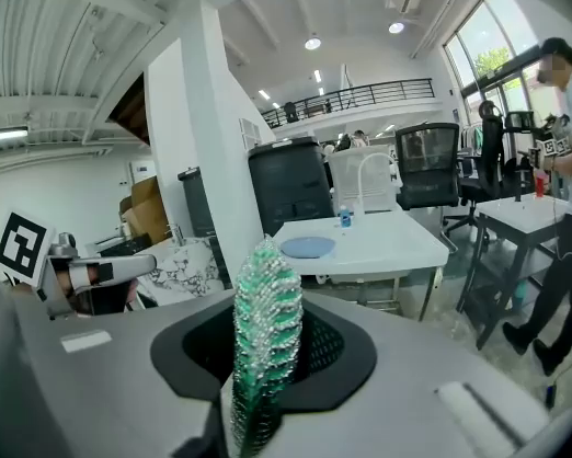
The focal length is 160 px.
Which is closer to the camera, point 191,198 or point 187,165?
point 191,198

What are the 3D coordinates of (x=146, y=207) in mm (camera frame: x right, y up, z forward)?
(-1410, 184, 1329)

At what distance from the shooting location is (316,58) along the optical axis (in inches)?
152.63

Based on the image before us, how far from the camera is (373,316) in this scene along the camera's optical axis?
0.076 metres

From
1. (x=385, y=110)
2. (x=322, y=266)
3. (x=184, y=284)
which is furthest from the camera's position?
(x=385, y=110)

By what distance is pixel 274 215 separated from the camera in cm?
116.9

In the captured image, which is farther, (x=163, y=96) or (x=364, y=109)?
(x=364, y=109)

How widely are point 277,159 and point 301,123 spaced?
5293 mm

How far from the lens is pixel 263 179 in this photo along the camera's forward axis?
109.3 cm

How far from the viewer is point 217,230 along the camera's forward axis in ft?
3.254

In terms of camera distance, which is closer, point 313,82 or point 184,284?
point 184,284

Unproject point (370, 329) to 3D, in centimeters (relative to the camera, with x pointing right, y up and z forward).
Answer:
(3.8, -4.5, 6.7)

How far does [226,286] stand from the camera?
117.9 centimetres

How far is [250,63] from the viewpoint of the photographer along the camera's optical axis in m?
4.069

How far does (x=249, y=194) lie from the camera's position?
1.030m

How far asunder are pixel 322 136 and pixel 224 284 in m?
5.892

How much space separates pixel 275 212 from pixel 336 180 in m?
0.557

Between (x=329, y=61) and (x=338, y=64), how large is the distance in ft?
1.040

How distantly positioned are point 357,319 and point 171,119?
6.915 feet

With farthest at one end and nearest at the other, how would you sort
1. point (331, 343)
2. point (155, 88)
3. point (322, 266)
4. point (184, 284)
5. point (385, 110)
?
point (385, 110) > point (155, 88) > point (184, 284) > point (322, 266) > point (331, 343)

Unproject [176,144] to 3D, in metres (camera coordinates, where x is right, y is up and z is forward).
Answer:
(-1.149, 0.885, 1.385)

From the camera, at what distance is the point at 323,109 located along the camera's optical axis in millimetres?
5130

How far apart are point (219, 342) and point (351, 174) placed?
1.325 meters
